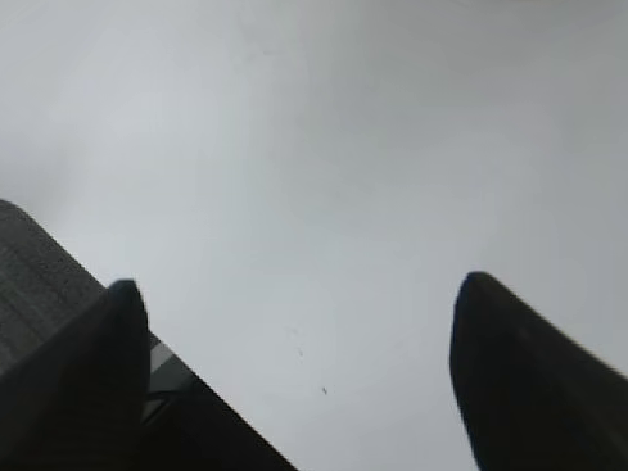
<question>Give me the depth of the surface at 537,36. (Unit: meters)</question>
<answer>0.218</answer>
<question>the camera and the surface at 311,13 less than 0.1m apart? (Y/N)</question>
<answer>N.</answer>
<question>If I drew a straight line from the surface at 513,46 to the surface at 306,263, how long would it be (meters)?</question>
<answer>0.114</answer>
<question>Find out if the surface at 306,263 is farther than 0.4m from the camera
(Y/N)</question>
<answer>N.</answer>
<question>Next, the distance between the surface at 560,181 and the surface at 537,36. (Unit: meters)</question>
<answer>0.051</answer>
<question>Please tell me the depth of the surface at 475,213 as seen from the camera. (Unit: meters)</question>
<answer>0.230</answer>
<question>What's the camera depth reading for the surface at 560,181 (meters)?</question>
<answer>0.218</answer>
